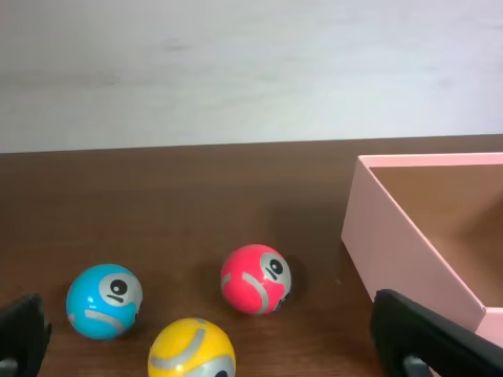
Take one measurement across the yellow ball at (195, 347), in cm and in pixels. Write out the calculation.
Real span ≈ 5.3 cm
Endpoints: (151, 347), (232, 347)
Span in the image = 232 - 151 = 81 px
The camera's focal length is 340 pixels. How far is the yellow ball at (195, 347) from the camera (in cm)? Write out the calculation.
Distance from the camera = focal length · real span / span in the image = 340 · 5.3 / 81 = 22.2 cm
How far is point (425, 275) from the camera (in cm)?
21.5
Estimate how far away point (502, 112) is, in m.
0.60
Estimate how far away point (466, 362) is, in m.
0.06
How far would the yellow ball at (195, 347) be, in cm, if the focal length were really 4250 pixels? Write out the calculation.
Distance from the camera = focal length · real span / span in the image = 4250 · 5.3 / 81 = 278.1 cm
